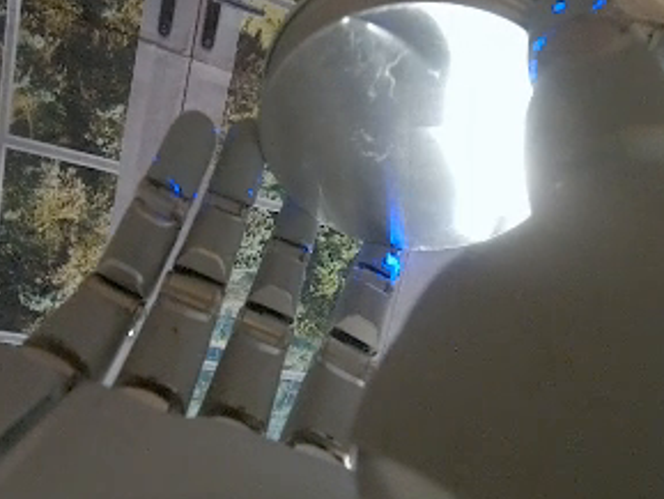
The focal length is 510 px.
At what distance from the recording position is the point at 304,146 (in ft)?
0.475

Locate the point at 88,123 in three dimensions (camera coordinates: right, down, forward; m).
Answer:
(-0.250, -0.118, 0.510)

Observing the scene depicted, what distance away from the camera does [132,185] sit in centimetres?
54.0

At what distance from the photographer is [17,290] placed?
0.512m

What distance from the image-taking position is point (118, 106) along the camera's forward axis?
0.520m

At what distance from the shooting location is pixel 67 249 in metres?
0.526

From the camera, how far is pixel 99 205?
53.1 cm

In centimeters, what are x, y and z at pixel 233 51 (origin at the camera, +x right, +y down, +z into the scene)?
(-10.8, -19.2, 55.7)

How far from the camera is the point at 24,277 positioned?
20.18 inches

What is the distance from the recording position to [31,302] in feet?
1.707

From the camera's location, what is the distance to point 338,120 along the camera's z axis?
0.457 ft

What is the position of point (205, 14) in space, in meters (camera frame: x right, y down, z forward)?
(-0.133, -0.220, 0.538)
